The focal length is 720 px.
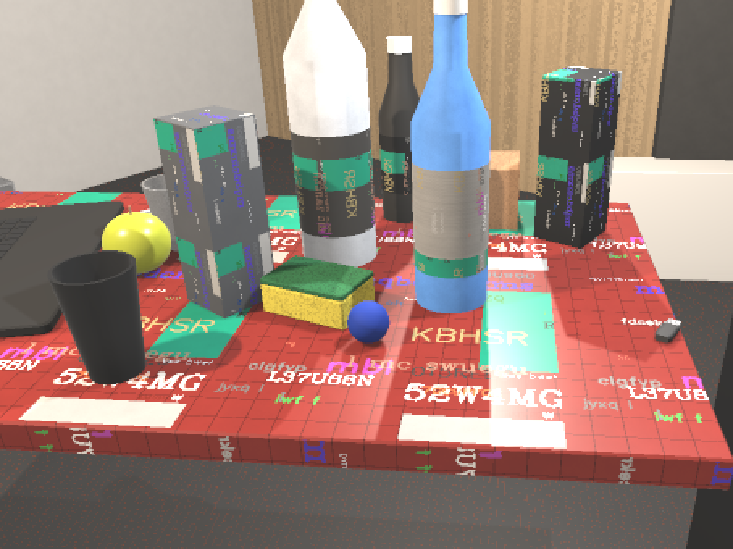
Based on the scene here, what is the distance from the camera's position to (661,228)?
2.716 m

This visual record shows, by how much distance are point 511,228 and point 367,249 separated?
201 mm

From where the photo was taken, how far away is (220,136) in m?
0.683

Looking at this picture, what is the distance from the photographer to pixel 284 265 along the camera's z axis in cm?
76.2

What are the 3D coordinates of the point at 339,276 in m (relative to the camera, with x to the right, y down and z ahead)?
(-0.026, 0.002, 0.731)

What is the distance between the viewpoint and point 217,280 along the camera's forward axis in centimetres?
72.7

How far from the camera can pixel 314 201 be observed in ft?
2.643

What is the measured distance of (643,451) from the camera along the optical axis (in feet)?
1.706

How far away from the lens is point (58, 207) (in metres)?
1.039

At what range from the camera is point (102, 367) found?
0.640 meters

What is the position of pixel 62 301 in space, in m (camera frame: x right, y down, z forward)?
(-0.246, 0.022, 0.611)

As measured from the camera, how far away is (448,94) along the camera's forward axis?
2.118 feet

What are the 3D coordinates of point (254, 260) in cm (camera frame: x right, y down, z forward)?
(-11.4, -1.4, 75.2)

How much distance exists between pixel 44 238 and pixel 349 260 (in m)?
0.395
